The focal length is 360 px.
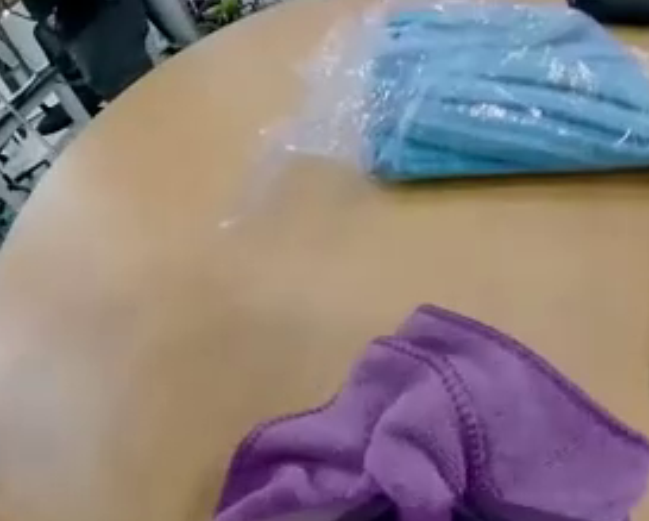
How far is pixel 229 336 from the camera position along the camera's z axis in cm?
17.3

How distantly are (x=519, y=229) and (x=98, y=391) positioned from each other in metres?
0.236

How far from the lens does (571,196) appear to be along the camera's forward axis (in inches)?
6.24

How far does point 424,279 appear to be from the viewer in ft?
0.508

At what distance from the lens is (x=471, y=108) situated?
0.568 ft

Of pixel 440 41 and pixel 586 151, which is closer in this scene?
pixel 586 151

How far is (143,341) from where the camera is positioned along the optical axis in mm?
193

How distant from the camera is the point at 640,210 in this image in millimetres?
140

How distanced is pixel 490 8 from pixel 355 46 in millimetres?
120

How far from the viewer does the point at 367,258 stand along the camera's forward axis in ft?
0.570

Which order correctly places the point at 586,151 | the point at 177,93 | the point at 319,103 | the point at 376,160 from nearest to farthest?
the point at 586,151 < the point at 376,160 < the point at 319,103 < the point at 177,93

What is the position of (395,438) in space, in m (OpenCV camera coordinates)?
(0.019, 0.050, 0.092)

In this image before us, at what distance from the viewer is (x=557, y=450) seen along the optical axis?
0.285ft

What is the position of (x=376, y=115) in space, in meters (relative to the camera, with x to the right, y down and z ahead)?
(0.029, -0.089, 0.217)

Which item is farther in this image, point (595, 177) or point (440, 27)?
point (440, 27)

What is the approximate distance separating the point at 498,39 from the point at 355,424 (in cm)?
24.6

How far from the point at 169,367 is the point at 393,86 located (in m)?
0.203

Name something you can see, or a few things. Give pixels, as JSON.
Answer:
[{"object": "cloth", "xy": [450, 443]}]
